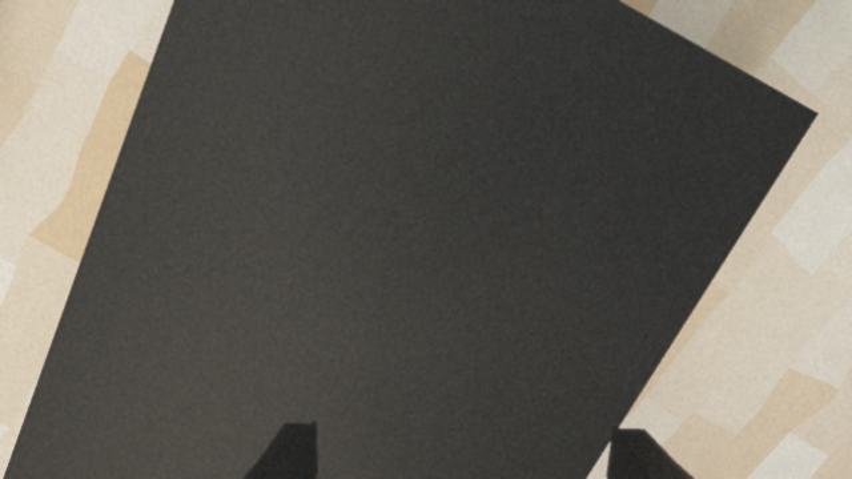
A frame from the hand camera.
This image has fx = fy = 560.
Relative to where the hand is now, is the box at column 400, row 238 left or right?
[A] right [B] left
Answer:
B
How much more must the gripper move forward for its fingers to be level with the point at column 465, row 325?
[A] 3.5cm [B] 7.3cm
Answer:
A
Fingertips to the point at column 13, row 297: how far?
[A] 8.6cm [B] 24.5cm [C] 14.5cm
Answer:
C
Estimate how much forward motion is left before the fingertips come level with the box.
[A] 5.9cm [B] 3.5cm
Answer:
B
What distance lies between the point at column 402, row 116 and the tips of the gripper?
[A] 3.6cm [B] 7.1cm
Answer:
B
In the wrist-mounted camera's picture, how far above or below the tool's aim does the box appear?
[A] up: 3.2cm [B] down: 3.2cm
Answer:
A
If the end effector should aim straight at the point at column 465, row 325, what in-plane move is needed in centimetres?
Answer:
Right: 0.3cm and up: 0.9cm
